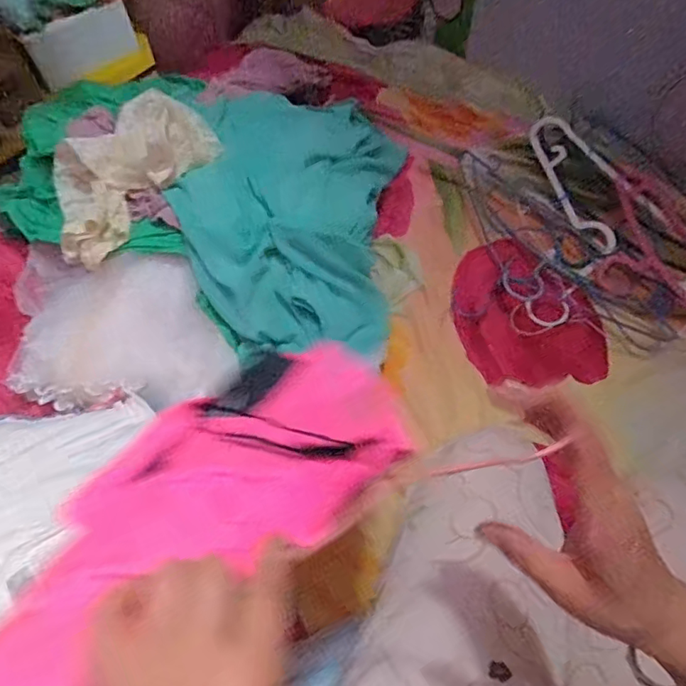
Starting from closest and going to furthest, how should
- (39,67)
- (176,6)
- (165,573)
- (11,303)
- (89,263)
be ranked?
(165,573)
(89,263)
(11,303)
(176,6)
(39,67)

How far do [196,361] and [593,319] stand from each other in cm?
51.7

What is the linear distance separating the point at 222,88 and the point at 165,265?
1.018 feet

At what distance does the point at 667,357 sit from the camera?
0.695 m

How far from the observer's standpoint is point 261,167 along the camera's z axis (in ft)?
2.230

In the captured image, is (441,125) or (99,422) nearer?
(99,422)

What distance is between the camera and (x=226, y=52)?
992 millimetres

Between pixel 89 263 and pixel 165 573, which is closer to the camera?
pixel 165 573

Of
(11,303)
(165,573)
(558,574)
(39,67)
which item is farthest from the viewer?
(39,67)

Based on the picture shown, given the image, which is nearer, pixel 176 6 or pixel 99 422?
pixel 99 422

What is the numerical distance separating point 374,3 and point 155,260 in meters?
0.582

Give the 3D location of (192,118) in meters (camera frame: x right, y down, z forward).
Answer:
(-0.198, -0.295, 0.706)

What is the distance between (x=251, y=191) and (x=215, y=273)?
114 mm

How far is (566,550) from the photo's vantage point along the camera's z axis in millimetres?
296

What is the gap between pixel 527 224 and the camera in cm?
77.1

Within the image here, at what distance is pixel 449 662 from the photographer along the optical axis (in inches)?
17.96

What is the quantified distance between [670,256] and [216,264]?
611 mm

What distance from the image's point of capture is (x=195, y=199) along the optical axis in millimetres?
655

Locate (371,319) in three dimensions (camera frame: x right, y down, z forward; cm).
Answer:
(3.6, -2.9, 66.8)

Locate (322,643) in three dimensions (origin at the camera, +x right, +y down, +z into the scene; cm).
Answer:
(-2.2, 32.2, 57.4)

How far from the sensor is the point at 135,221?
673 millimetres

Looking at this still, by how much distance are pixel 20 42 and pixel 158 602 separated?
71.13 inches

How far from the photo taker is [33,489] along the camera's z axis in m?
0.523
